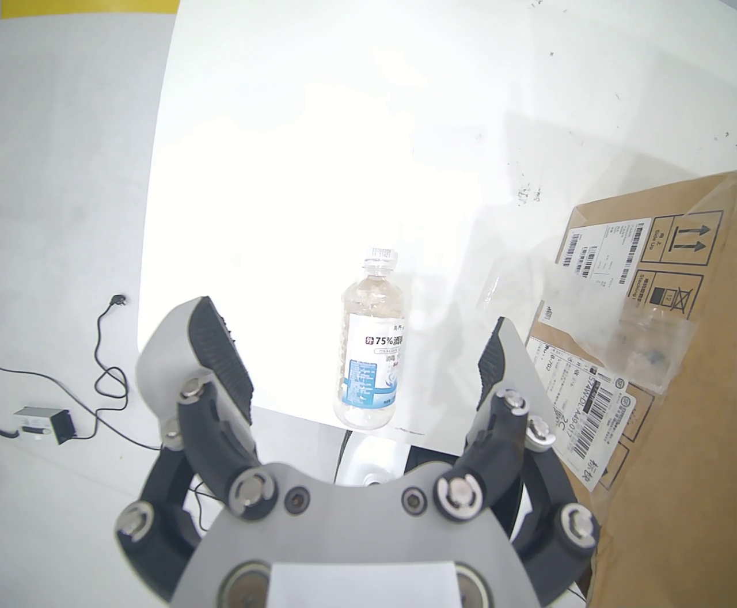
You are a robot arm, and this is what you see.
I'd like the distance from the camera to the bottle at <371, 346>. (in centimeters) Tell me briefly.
25.6 cm or so.

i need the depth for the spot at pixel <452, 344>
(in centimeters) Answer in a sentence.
It's 31.6 cm away.

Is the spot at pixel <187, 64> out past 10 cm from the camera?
Yes

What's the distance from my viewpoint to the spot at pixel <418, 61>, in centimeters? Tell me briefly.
Maybe 26.5 cm.

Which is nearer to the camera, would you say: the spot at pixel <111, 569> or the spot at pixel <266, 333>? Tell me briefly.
Going with the spot at pixel <266, 333>.

